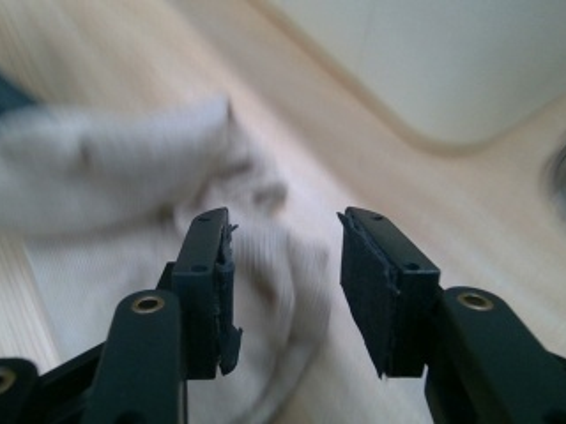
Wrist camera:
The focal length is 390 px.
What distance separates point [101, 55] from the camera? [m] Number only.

0.182

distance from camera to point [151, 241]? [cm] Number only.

12.1

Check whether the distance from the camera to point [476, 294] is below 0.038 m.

No

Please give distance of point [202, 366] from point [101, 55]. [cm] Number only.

17.1

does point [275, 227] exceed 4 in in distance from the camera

Yes

